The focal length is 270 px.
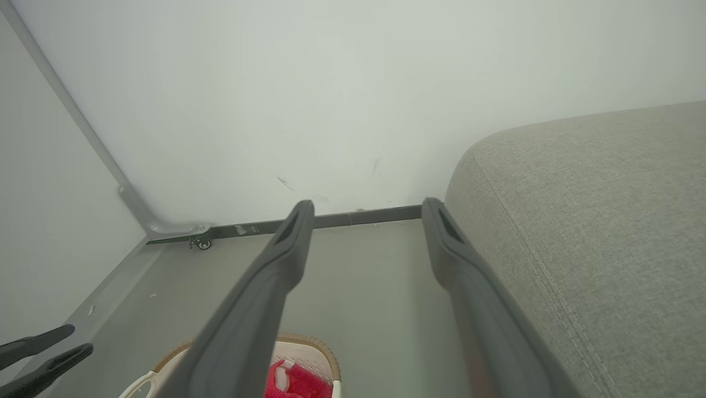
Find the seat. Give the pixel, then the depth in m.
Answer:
(595,233), 0.213 m

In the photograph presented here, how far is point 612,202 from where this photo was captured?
8.85 inches

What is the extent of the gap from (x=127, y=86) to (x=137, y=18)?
16.8 cm

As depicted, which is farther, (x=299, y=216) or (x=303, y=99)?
(x=303, y=99)

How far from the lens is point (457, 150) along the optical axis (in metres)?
0.684

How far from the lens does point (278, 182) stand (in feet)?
2.593

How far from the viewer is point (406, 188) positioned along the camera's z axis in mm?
771

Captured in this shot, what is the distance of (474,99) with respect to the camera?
0.604 m

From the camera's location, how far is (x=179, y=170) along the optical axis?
0.787m

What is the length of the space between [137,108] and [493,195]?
0.846 metres

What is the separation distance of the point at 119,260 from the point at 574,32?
4.058ft

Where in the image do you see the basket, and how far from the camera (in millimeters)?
(309, 353), 425 millimeters

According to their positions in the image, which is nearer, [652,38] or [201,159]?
[652,38]

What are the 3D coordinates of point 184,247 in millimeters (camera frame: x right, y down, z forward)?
(-581, 98, 927)

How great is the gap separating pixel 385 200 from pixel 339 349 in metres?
0.424

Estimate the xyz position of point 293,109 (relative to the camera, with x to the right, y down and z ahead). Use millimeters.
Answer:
(-144, -261, 656)

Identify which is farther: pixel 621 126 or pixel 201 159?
pixel 201 159

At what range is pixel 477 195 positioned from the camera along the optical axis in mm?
344

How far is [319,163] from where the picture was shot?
0.743m
